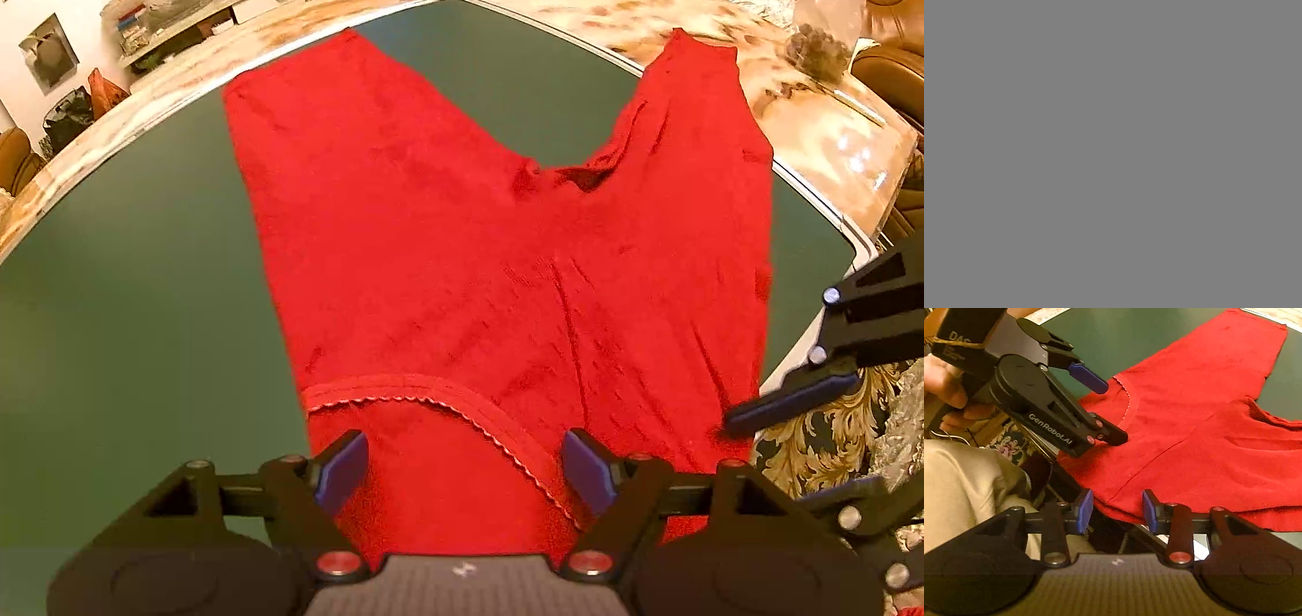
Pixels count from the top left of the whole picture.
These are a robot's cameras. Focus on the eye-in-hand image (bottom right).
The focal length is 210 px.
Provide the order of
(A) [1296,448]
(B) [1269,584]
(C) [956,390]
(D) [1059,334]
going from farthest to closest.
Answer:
(D) [1059,334] > (A) [1296,448] > (C) [956,390] > (B) [1269,584]

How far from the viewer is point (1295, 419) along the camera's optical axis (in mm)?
182

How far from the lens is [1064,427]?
0.454 ft

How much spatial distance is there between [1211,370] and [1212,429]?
11.2cm

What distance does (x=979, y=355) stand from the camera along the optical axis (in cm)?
10.7

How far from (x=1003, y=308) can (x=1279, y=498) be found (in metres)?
0.251

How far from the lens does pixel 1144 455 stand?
0.201m

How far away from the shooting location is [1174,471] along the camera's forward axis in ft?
0.607

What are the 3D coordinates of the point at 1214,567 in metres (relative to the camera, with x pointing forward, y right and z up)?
(0.048, 0.027, -0.029)

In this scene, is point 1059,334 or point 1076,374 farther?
point 1059,334

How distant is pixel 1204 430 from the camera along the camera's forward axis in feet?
0.655

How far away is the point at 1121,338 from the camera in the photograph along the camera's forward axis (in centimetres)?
36.1

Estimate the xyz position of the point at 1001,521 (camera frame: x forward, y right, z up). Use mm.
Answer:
(77, -47, -25)

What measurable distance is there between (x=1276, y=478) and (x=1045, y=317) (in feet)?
4.101

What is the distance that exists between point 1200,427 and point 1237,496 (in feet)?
0.271

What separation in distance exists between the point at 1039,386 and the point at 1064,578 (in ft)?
0.417

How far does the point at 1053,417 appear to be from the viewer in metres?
0.132

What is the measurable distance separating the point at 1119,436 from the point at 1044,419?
0.292 feet

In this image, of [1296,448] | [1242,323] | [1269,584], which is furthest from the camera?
[1242,323]

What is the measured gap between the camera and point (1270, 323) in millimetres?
308

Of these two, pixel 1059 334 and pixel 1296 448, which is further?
pixel 1059 334

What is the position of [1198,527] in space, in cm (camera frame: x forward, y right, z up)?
(9.0, 4.0, -3.1)

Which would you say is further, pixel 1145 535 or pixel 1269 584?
pixel 1145 535
